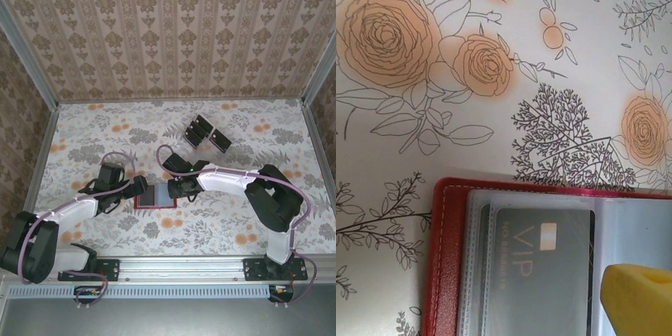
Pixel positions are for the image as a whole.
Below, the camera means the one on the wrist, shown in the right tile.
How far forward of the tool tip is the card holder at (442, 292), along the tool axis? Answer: I'd say 1.6 cm.
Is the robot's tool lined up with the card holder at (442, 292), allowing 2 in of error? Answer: Yes
